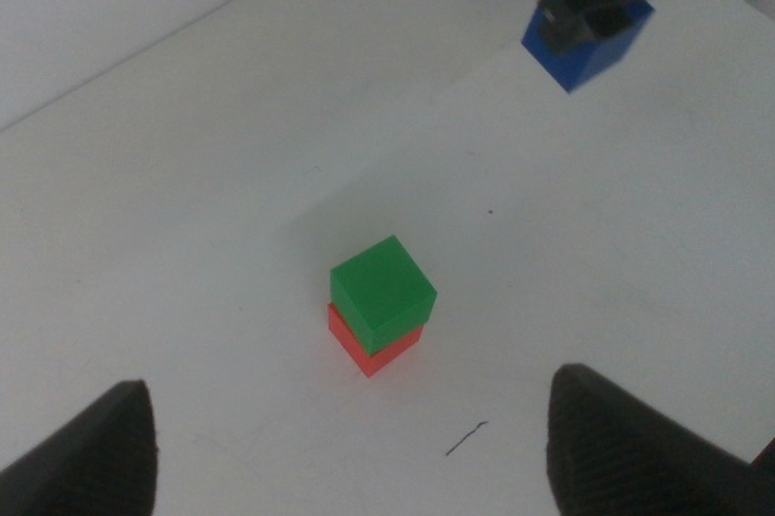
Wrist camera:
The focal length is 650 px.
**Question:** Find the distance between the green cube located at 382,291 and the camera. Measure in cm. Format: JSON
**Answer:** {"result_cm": 39.8}

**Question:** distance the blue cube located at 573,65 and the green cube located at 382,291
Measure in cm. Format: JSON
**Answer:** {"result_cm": 17.0}

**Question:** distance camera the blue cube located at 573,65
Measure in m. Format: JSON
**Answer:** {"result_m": 0.368}

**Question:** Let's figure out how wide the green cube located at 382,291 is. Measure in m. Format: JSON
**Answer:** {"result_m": 0.058}

